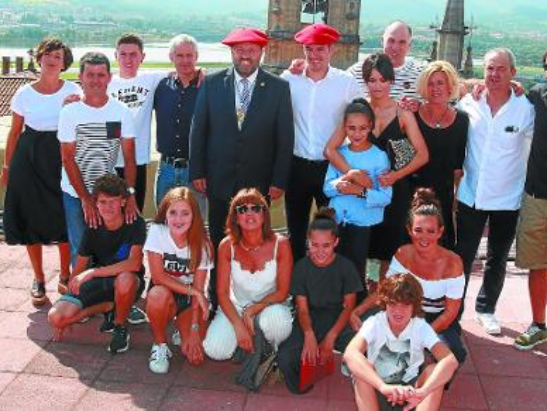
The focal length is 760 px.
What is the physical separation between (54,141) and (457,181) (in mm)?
2520

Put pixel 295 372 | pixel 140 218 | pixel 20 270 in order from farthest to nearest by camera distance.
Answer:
1. pixel 20 270
2. pixel 140 218
3. pixel 295 372

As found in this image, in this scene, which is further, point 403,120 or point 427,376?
point 403,120

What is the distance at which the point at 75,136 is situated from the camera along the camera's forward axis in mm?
4524

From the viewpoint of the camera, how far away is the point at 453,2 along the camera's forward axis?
151 feet

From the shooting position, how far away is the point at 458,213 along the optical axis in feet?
15.1

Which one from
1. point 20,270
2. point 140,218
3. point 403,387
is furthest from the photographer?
point 20,270

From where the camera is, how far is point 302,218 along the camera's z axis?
187 inches

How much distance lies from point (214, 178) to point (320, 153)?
2.13 ft

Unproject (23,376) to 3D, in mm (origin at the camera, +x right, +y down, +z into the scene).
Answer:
(-1301, 889, 4055)

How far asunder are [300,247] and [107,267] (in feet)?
3.90

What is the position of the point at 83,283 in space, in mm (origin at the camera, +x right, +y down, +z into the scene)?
(-1081, 443, 4430)

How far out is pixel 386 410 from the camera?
344 centimetres

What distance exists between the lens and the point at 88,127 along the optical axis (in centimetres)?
452

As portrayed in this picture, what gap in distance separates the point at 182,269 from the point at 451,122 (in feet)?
5.75

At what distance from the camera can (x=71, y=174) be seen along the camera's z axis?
14.9 feet

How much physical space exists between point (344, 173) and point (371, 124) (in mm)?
303

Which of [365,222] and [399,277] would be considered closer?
[399,277]

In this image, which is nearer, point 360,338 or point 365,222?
point 360,338

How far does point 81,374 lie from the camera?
4090 millimetres

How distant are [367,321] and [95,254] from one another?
1.76 m

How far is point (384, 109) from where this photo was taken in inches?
171

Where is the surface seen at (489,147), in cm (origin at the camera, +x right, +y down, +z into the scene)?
(124, -33, 431)
